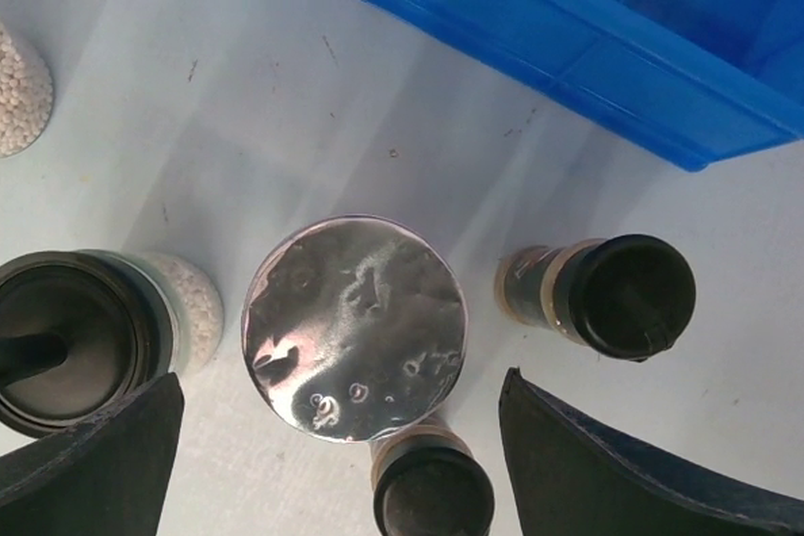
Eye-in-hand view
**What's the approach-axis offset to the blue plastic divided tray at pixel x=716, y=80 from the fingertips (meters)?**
0.110 meters

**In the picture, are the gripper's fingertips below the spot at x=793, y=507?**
no

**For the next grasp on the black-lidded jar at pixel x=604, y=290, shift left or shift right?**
right

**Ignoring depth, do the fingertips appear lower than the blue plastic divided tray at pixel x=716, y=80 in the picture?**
yes

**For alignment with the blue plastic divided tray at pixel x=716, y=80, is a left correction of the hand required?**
no

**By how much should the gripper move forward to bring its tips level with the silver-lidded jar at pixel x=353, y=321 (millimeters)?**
10 millimeters

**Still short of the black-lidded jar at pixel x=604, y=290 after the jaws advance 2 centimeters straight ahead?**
yes

